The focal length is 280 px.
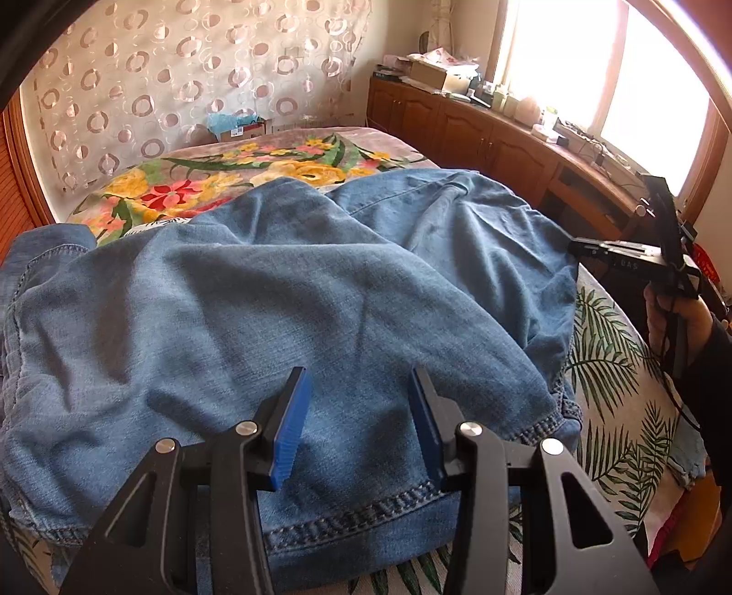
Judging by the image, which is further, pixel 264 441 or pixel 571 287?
pixel 571 287

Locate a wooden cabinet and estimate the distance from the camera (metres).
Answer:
(481, 133), 1.107 metres

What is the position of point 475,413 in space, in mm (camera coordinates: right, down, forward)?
(50, 46, 108)

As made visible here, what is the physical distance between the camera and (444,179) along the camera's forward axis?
12.72 inches

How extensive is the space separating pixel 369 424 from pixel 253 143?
1212 millimetres

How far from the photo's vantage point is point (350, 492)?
0.09 metres

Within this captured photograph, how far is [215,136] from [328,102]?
0.78 m

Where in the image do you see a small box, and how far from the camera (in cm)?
[240, 131], 127.8 cm

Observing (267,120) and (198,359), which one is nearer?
(198,359)

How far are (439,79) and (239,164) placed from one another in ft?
3.97

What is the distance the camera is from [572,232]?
103.1 cm

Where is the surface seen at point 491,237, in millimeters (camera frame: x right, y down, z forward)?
(142, -75, 274)

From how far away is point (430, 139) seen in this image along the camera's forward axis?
4.585 ft

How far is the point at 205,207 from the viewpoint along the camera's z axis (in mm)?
686

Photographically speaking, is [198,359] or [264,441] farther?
[198,359]

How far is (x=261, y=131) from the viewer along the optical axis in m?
1.34

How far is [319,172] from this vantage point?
84.2 cm

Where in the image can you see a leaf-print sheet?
(613, 366)

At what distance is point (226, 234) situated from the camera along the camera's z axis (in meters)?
0.18

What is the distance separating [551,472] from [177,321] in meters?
0.16
